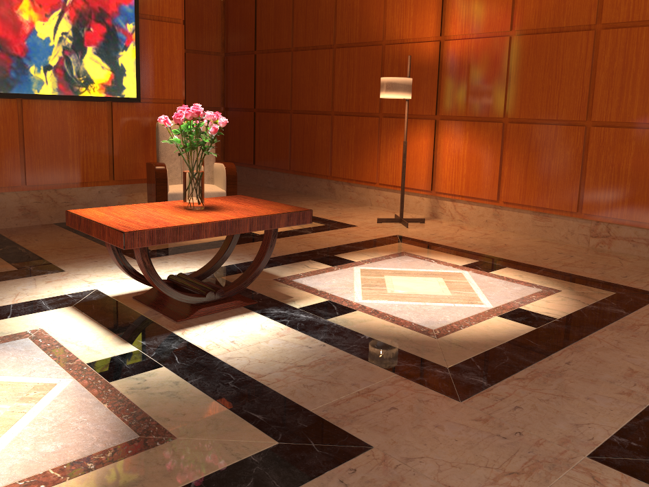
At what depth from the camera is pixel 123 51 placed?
5.67m

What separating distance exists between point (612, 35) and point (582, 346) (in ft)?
10.1

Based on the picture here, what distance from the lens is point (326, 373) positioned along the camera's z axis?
8.72 feet

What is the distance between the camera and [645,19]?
4.70 m

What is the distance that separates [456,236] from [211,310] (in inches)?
116

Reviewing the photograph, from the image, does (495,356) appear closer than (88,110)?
Yes

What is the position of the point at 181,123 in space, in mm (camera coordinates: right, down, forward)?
(-767, -642, 3245)

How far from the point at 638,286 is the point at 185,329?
3.03 m

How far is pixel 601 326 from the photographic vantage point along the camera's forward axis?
3.34m

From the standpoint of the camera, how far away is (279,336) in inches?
120

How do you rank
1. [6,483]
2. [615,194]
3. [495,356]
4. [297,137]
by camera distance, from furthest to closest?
[297,137] → [615,194] → [495,356] → [6,483]

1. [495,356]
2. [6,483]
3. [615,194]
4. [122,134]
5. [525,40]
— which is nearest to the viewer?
[6,483]

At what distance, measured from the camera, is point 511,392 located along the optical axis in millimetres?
2528

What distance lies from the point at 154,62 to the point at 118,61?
1.32 feet

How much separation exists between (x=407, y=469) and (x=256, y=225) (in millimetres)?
1702

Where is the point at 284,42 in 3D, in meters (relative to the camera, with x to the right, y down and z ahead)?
(-0.53, -2.65, 7.92)

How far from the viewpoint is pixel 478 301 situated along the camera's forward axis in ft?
12.2

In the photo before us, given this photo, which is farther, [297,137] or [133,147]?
[297,137]

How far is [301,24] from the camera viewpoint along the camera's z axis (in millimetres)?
7640

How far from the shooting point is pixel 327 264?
4.48 m

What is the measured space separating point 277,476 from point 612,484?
1041 millimetres

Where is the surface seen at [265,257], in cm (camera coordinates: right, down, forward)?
(-35, 8, 360)
